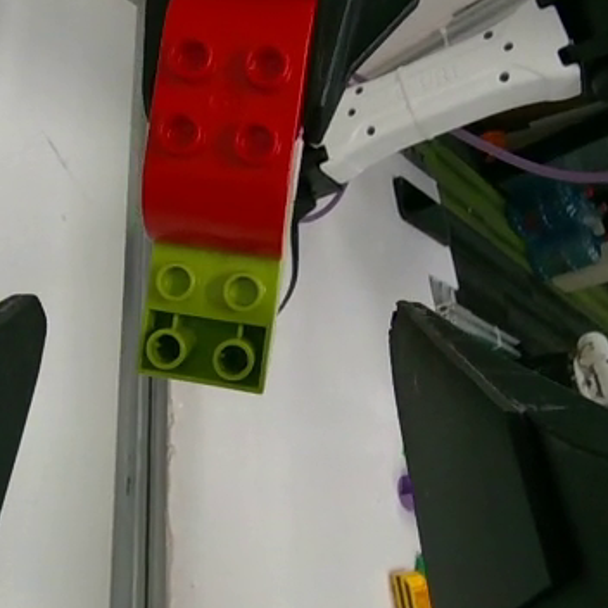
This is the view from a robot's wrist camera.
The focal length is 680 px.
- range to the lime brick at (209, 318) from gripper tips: 12 millimeters.
